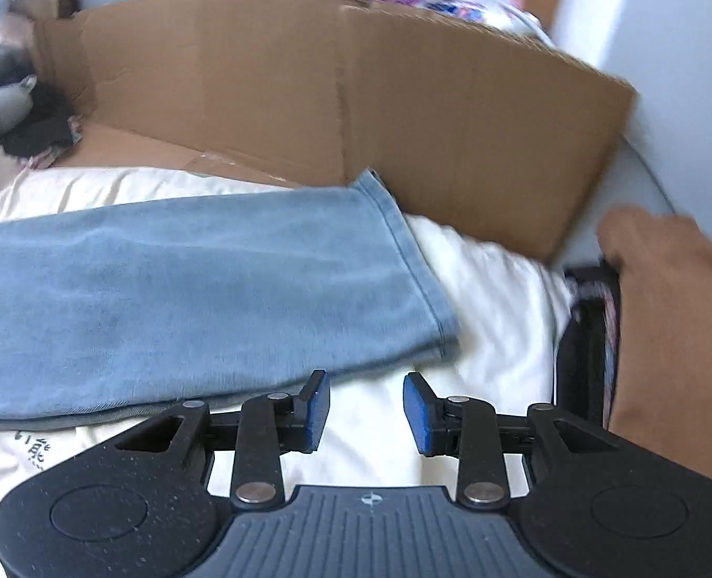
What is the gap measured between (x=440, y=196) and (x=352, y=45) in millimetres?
162

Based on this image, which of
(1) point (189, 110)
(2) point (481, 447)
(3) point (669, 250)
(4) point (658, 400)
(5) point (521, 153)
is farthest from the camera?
(1) point (189, 110)

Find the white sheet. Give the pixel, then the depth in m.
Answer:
[504, 300], 0.300 m

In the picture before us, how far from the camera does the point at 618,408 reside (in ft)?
0.522

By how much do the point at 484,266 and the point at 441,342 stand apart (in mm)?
86

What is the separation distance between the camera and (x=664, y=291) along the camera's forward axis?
6.63 inches

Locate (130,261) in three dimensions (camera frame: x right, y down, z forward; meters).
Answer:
(-0.207, -0.024, 0.308)

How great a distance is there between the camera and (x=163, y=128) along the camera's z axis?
0.451 metres

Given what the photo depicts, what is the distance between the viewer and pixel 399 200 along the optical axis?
378mm

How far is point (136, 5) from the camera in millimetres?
320

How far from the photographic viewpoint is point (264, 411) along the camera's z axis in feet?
0.279

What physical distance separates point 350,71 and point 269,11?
11.0cm

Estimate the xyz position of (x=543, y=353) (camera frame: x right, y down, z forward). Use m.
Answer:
(0.145, 0.051, 0.272)

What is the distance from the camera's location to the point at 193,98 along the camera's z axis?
0.395 meters

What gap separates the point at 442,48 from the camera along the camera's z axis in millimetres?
232

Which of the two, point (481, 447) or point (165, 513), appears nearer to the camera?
point (165, 513)

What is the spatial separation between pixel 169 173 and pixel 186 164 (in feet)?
0.214

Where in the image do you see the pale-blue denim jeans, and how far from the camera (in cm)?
(185, 294), 29.2 cm

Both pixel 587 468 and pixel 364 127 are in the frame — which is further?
pixel 364 127
